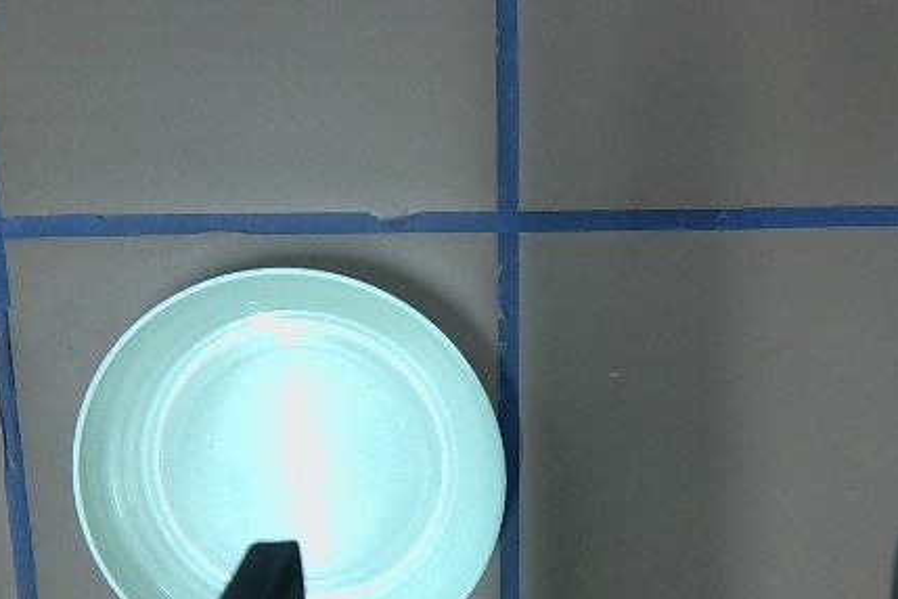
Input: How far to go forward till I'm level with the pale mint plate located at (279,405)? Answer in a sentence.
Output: The approach-axis offset between the TCP and the pale mint plate located at (279,405) is 293 mm.
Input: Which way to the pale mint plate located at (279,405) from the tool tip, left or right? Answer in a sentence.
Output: Relative to my fingers, the pale mint plate located at (279,405) is on my left.
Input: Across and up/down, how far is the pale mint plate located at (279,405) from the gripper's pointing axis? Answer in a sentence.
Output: Aligning the claw with the pale mint plate located at (279,405) in the gripper's own frame takes 134 mm left and 59 mm down.
